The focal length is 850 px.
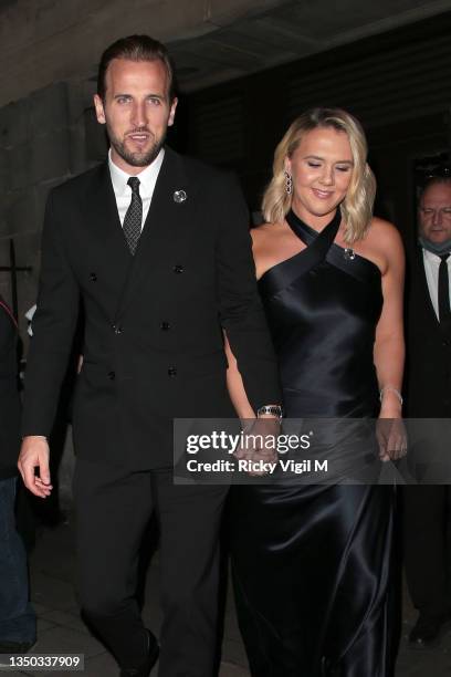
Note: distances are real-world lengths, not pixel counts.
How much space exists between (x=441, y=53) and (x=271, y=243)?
123 inches

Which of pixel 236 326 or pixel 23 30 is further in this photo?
pixel 23 30

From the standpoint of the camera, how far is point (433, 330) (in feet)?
13.7

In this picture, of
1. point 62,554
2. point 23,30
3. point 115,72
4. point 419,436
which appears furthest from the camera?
point 23,30

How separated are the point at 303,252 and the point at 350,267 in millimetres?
179

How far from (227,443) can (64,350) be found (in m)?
0.66

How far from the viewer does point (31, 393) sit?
2941 mm

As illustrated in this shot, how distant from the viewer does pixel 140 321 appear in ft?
9.24

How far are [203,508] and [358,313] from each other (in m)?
0.88

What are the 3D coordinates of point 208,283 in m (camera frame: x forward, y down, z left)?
(2.87, -0.18, 0.06)

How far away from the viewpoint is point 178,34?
20.4 feet

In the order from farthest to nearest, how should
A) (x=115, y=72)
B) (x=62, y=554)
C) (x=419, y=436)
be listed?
(x=62, y=554) > (x=419, y=436) > (x=115, y=72)

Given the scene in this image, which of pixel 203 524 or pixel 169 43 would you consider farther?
pixel 169 43

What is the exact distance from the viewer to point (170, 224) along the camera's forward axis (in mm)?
2846

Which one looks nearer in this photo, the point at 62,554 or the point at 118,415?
the point at 118,415

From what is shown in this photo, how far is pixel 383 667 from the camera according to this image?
296 centimetres

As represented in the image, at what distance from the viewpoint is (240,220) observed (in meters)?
2.91

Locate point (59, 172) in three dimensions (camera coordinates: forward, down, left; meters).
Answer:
(7.52, -1.48, 1.48)

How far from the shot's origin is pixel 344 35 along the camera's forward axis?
6.07 m

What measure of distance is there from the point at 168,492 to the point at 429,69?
391cm

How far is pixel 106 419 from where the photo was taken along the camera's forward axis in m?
2.90

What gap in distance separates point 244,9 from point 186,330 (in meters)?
3.66

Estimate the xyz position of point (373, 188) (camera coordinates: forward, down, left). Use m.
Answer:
(3.12, -0.55, -0.54)
